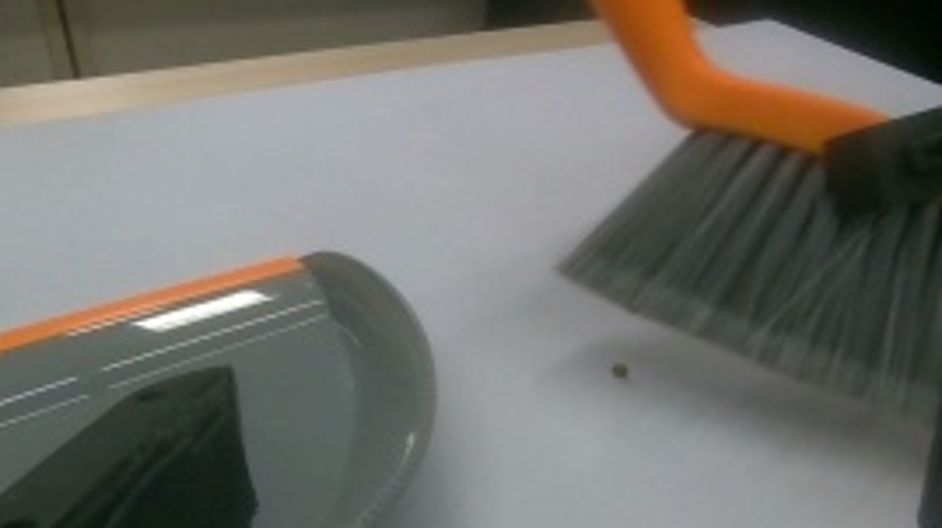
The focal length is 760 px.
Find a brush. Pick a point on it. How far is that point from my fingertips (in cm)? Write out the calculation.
Where the fingertips would meet: pixel (572, 400), depth ≈ 11.4 cm
Brush: pixel (859, 298), depth ≈ 21.5 cm
Ahead = object depth - fingertip depth = 21.5 - 11.4 = 10.1 cm
Right of the fingertips ≈ 9.0 cm
Down from the fingertips ≈ -2.2 cm
Straight-line distance = √(ahead² + right² + down²) = √(10.1² + 9.0² + (-2.2)²) = 13.7 cm
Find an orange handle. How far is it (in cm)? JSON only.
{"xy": [716, 99], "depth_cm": 22.0}
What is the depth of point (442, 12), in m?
1.64
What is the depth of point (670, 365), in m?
0.27
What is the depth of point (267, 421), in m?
0.22
